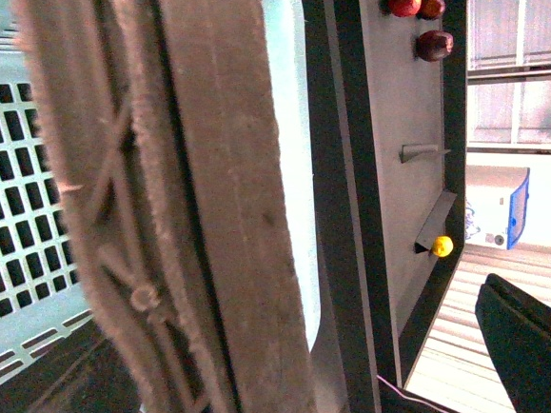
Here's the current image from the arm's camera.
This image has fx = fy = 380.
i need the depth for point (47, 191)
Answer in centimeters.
Its depth is about 31.7 cm.
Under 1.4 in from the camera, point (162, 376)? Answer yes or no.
No.
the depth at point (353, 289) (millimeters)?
707 mm from the camera.
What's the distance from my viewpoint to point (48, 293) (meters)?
Point (48, 293) sits about 0.327 m away.
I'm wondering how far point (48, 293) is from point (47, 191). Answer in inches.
I get 3.4 in.
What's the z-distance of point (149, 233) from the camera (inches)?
It's roughly 3.0 in from the lens.
